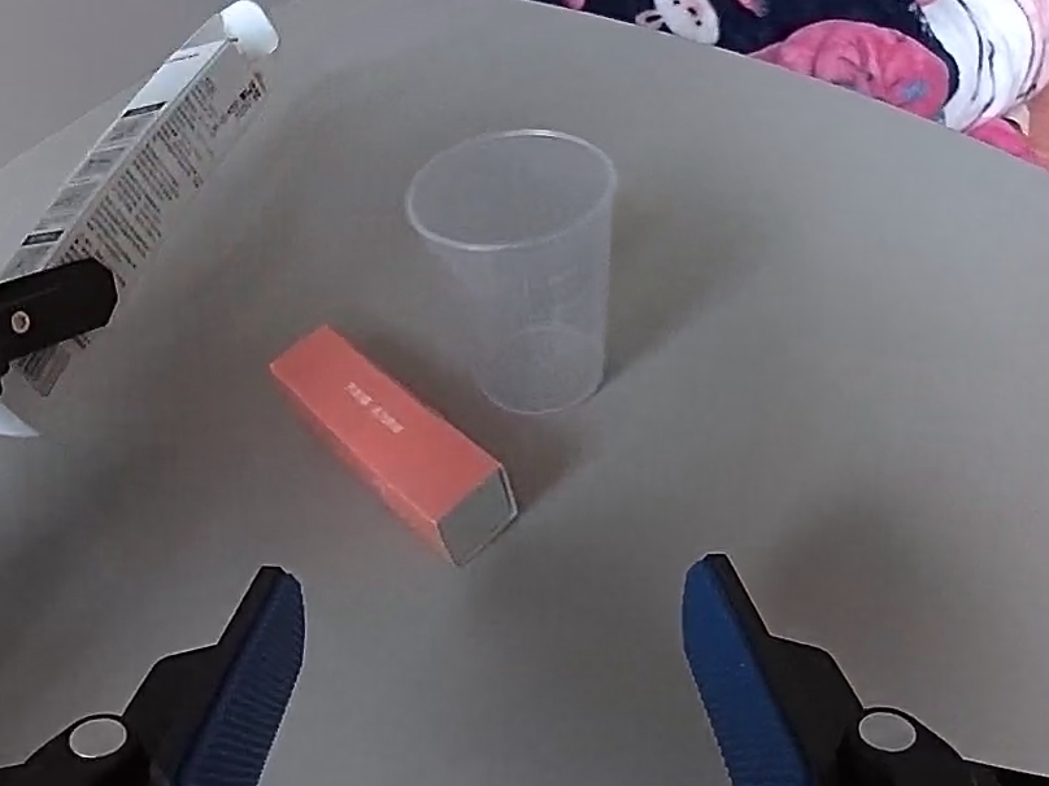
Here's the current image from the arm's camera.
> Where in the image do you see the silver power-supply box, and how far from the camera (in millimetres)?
This photo doesn't show any silver power-supply box.
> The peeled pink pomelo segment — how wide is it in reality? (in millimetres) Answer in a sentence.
I can't see the peeled pink pomelo segment here.
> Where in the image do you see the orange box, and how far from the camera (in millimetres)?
(394,442), 165 millimeters
